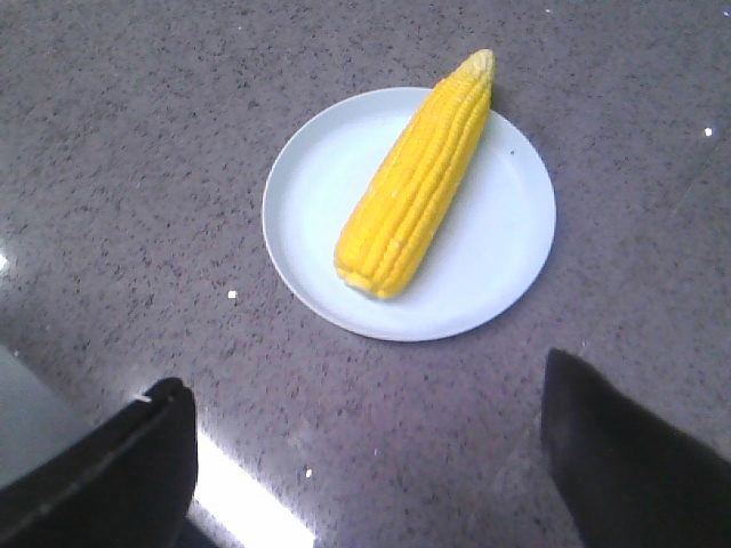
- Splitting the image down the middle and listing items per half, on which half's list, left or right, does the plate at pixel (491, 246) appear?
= right
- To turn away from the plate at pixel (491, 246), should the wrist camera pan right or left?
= left
